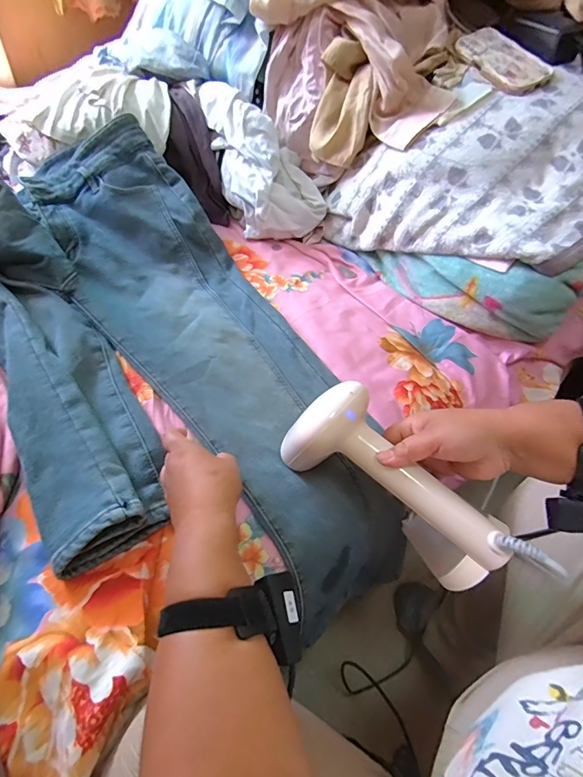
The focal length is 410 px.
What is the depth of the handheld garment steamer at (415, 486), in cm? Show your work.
Edge pixels: (348, 382), (562, 577)
Physical size ≈ 29.2 cm
Size in the image = sqrt((562 - 348)^2 + (577 - 382)^2) = 290 px
Depth = focal length * physical size / size in the image = 410 * 29.2 / 290 = 41.3 cm
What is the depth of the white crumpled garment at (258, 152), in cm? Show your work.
Edge pixels: (213, 81), (293, 238)
Physical size ≈ 31.5 cm
Size in the image = sqrt((293 - 213)^2 + (238 - 81)^2) = 176 px
Depth = focal length * physical size / size in the image = 410 * 31.5 / 176 = 73.4 cm
